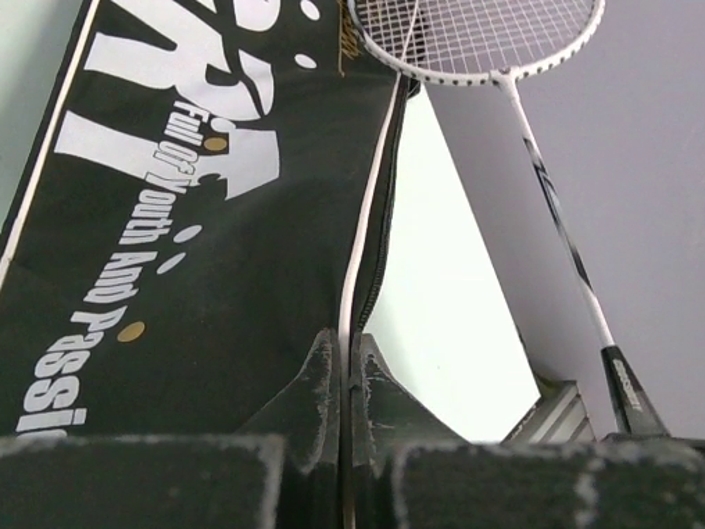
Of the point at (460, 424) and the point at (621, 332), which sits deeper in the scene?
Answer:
the point at (621, 332)
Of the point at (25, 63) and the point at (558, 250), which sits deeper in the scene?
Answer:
the point at (558, 250)
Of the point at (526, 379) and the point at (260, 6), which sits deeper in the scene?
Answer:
the point at (526, 379)
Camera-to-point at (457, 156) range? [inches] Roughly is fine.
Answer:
23 inches
